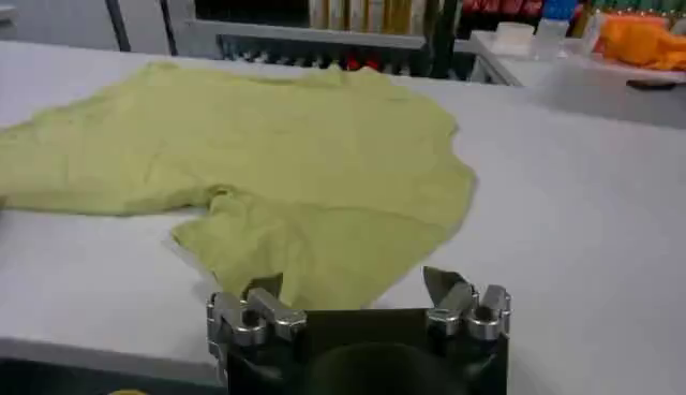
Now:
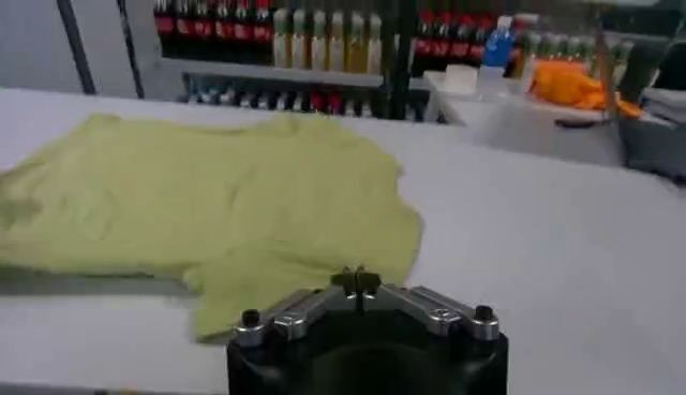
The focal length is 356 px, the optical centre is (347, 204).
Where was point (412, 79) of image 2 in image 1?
[457, 41]
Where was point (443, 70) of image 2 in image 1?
[493, 29]
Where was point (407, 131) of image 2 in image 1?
[458, 89]
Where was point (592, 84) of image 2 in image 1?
[673, 40]
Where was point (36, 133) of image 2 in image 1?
[70, 85]
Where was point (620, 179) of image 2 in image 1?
out of view
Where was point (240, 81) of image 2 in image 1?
[274, 43]
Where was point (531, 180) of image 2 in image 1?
[602, 144]
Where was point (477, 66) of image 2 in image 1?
[534, 23]
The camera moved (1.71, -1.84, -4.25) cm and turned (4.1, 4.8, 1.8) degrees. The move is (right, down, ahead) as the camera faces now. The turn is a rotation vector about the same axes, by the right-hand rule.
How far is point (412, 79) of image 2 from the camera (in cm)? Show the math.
In image 1: (457, 41)
Lens distortion: small
With the camera's turn undone = (457, 41) rotated by (-4.1, -4.8, -1.8) degrees = (418, 71)
Disparity in y = 71 − 79 = -8 px, too small to triangulate
Depth ≈ 132.5 cm
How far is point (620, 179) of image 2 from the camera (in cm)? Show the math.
In image 1: out of view, so can't triangulate
Depth ≈ 58.8 cm
